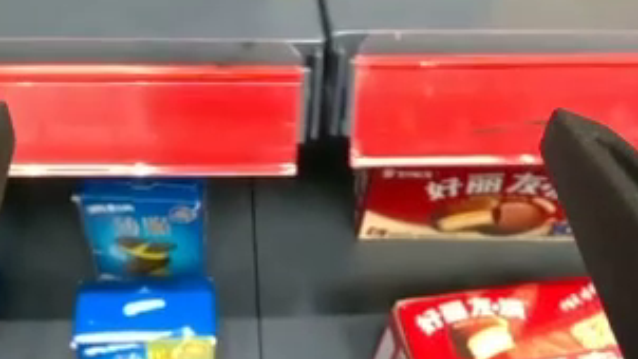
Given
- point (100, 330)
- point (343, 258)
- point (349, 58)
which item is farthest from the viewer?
point (343, 258)

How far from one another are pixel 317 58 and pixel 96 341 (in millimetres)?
306

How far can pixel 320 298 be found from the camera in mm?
634

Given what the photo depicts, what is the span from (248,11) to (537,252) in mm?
511

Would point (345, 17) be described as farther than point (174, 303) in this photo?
No

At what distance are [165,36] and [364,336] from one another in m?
0.44

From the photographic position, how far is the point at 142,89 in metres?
0.23

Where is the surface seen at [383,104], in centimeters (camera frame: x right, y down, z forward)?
(2.1, -2.6, 24.7)

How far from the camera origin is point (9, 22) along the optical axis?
22.8 centimetres

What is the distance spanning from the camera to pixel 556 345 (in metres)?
0.51

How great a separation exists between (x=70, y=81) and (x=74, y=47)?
12 millimetres

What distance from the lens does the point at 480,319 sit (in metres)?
0.52

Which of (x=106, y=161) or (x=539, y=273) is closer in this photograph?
(x=106, y=161)

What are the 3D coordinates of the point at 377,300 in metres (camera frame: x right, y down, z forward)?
(0.048, 0.107, 0.639)

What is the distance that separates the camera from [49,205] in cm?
63.3

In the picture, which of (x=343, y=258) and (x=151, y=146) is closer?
(x=151, y=146)

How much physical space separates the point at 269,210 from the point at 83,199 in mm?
202

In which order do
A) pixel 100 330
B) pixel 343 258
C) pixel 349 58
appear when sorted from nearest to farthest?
1. pixel 349 58
2. pixel 100 330
3. pixel 343 258

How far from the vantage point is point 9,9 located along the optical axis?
23.2 cm

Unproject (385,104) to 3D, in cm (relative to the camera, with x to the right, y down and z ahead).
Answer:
(2.2, -2.6, 24.7)

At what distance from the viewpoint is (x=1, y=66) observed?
0.22 metres

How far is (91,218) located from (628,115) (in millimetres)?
404

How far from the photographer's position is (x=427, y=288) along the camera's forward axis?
2.134 feet
